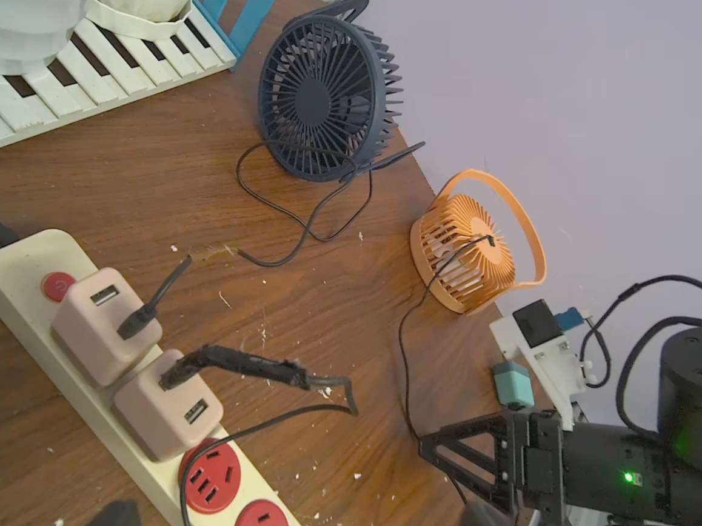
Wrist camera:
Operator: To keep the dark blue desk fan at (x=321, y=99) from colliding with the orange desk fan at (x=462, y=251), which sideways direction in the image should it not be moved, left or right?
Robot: Right
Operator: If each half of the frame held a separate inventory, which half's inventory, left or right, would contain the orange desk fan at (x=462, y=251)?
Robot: Right
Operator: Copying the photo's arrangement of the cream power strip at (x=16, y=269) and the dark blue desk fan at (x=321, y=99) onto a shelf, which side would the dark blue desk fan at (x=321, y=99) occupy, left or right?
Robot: Right
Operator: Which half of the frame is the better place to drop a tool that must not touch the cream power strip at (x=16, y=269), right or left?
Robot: Right
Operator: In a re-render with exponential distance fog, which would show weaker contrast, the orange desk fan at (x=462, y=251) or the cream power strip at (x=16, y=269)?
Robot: The orange desk fan
